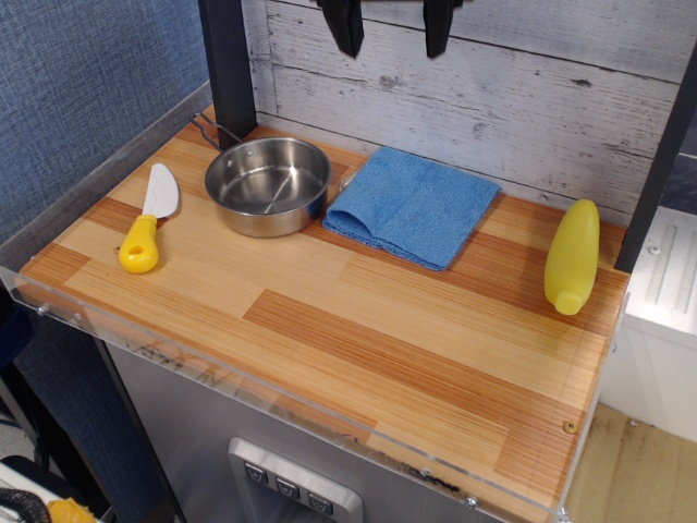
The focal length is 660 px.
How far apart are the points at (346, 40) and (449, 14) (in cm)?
6.9
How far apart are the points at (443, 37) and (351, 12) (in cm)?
6.2
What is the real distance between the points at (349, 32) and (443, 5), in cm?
6.5
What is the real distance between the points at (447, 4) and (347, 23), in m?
0.065
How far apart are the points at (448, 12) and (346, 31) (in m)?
0.065
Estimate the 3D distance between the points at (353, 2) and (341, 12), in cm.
1.1
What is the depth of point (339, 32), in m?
0.417
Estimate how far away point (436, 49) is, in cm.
41.4
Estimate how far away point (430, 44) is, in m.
0.411
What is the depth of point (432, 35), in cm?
40.4
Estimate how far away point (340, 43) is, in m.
0.426
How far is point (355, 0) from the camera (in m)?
0.405
